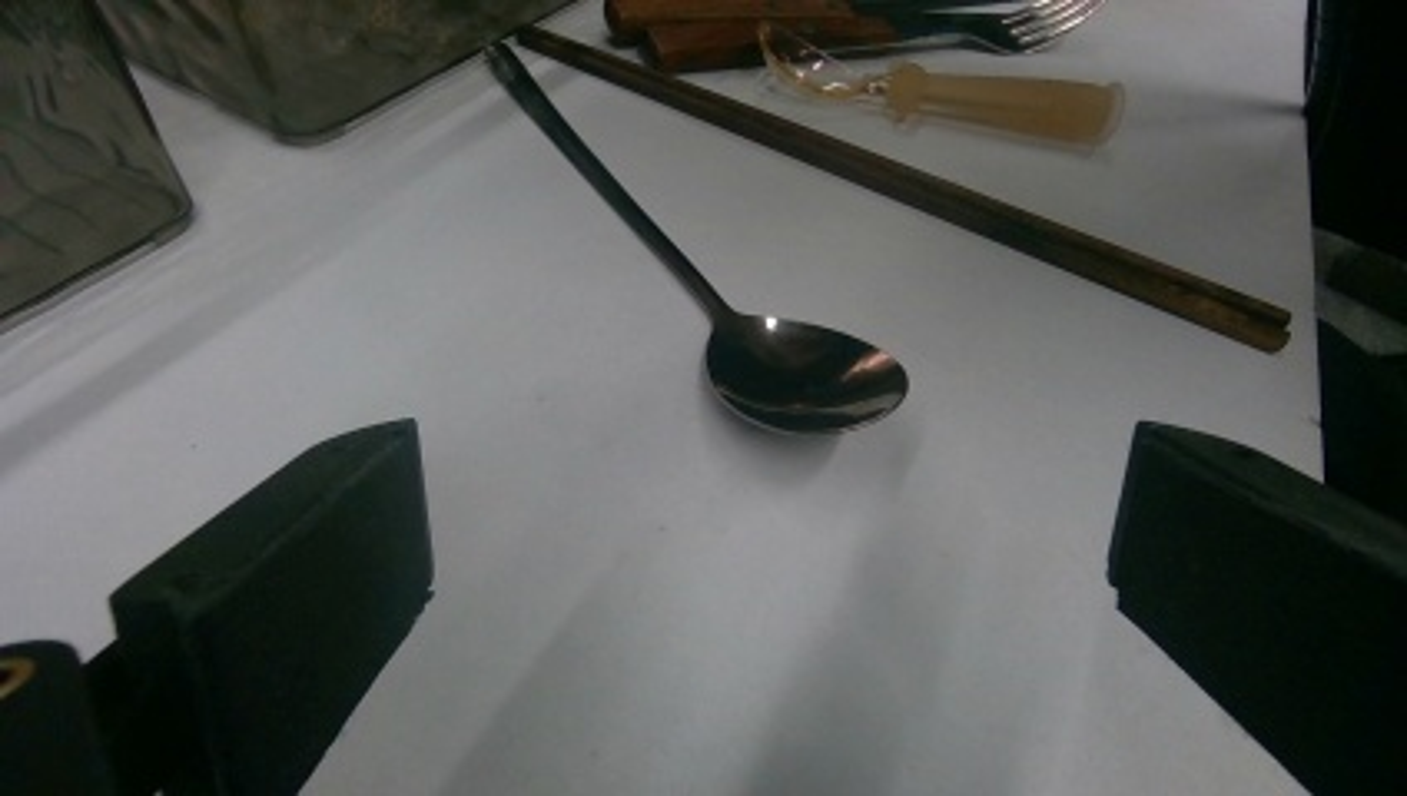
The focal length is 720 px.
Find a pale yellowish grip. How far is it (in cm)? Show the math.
Position in the image: (1066, 111)
Edges: (886, 93), (1120, 116)
Size in pixels = sqrt((1120 - 886)**2 + (116 - 93)**2) = 235 px
True size ~ 8.2 cm
Depth = focal length * true size / size in pixels = 720 * 8.2 / 235 = 25.1 cm
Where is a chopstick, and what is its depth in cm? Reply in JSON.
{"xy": [1202, 303], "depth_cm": 20.2}
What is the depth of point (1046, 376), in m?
0.184
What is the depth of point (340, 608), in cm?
6.8
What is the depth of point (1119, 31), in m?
0.323
